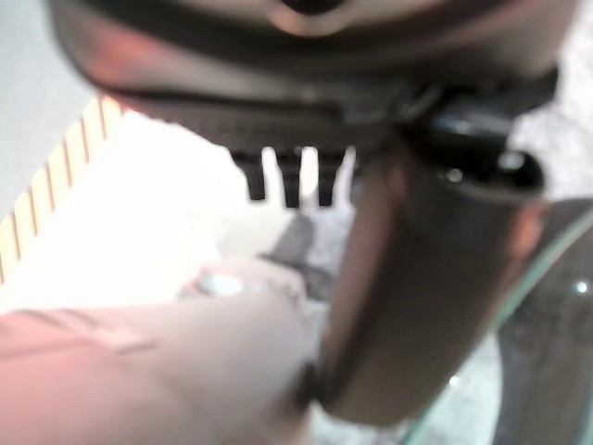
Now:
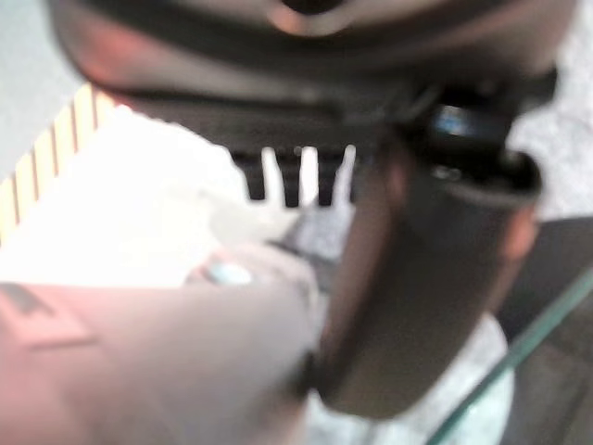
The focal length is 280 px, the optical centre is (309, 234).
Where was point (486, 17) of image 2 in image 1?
on the gripper
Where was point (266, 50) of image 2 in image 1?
on the gripper
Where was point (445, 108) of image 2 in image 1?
on the gripper
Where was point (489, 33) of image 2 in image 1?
on the gripper
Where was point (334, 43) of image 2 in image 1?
on the gripper
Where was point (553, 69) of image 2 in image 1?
on the gripper
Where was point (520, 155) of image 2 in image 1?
on the gripper
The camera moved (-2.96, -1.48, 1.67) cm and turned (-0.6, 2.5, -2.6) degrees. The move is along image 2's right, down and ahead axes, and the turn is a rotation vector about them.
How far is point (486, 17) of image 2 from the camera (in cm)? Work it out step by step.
In image 1: it moves with the camera, so can't triangulate
Depth ≈ 3.6 cm
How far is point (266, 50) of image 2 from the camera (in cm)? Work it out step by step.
In image 1: it moves with the camera, so can't triangulate
Depth ≈ 4.2 cm
